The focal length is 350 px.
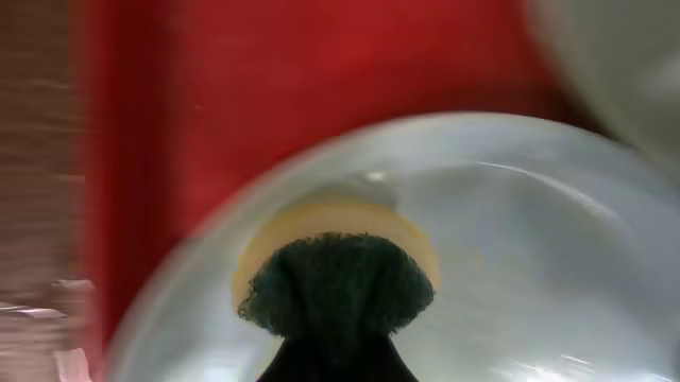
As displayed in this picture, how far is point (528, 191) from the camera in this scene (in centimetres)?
10.5

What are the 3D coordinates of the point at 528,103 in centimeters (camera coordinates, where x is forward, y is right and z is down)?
(10.9, 6.0, -2.8)

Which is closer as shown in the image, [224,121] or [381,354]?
[381,354]

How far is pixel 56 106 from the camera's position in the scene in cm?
9.6

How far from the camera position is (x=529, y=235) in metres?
0.107

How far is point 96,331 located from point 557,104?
0.513 feet

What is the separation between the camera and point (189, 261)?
98 millimetres

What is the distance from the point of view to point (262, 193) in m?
0.099

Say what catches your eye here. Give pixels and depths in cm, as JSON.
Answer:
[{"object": "pale blue plate", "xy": [499, 244], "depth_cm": 10.6}, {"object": "sponge", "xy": [335, 280], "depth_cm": 8.2}]

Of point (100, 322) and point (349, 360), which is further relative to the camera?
point (100, 322)

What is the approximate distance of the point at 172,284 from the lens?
0.322ft

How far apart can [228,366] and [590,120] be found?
0.136m

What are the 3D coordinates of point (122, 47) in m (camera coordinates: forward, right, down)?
(0.093, -0.059, -0.040)

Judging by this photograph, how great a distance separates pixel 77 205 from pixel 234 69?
59 mm

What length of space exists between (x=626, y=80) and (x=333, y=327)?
0.120 metres

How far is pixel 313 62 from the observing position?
101 mm

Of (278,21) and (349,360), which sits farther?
(278,21)

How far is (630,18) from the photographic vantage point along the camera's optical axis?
4.21 inches
